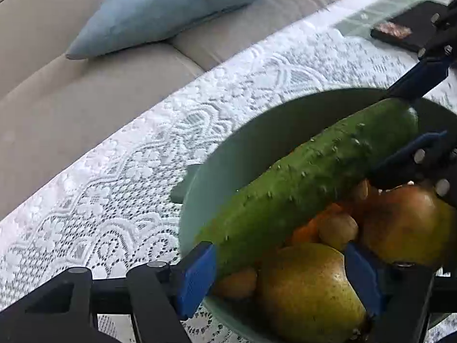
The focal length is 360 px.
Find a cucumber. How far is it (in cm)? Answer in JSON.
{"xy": [327, 165], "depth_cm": 18.8}
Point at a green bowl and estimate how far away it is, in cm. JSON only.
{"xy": [268, 137], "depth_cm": 27.3}
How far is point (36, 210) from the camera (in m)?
0.407
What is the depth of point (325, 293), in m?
0.185
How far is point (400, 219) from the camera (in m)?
0.205
